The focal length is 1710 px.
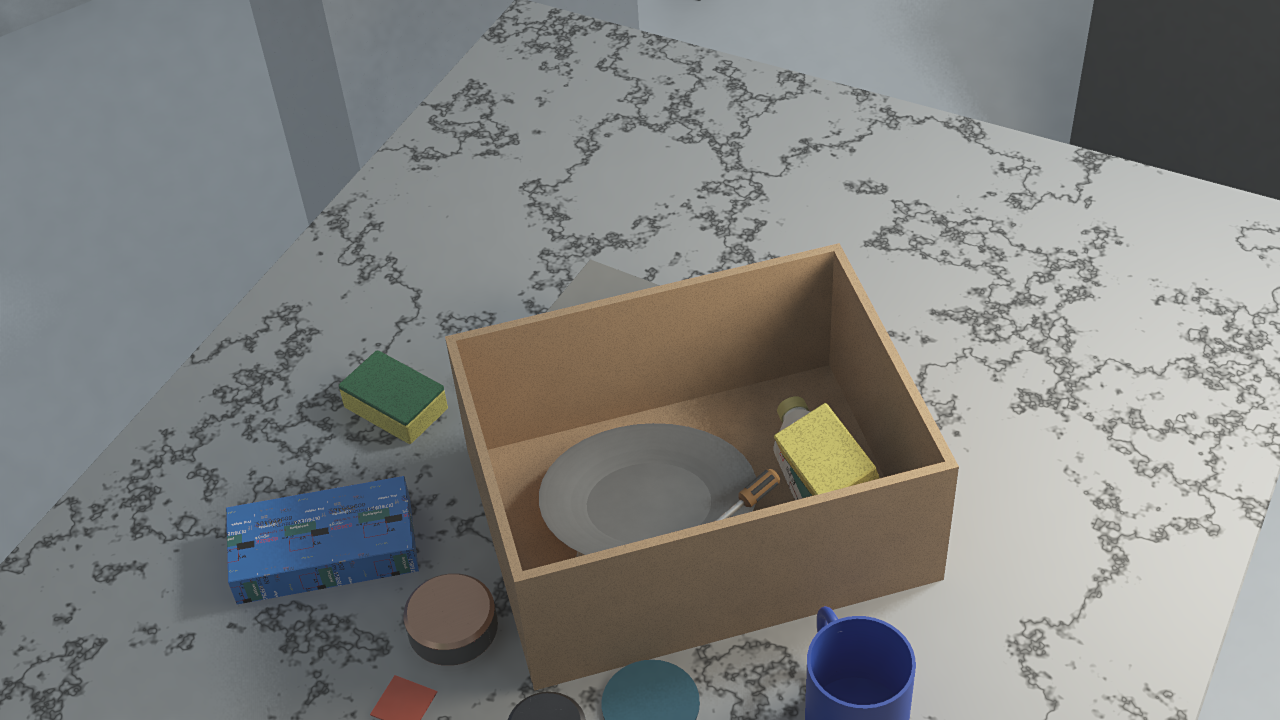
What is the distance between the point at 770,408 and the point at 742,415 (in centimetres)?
3.0

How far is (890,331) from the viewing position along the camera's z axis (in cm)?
184.0

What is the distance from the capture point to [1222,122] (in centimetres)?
279.8

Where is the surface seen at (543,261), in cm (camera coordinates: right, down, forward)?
(-11.0, -11.2, 194.2)

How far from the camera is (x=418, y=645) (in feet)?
5.15

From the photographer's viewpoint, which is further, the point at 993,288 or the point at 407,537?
the point at 993,288

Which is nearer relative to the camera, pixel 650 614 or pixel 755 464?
pixel 650 614

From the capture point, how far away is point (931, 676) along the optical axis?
1.55 metres

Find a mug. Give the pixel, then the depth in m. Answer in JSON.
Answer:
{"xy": [858, 670], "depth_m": 1.537}

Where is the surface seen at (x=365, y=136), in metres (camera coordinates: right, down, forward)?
(-0.407, -0.332, 2.534)

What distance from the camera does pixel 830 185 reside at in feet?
6.58

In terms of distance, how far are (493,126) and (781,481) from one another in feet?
2.17

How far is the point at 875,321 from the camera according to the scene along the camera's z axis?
1617mm

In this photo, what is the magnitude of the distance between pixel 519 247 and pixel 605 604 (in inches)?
23.20

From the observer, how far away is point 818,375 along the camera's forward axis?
1.80 metres

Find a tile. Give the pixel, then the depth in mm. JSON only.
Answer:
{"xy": [403, 701], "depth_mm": 1556}

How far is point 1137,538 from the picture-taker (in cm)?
163.9

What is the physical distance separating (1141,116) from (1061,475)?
1348 millimetres

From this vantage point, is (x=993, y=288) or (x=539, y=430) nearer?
(x=539, y=430)
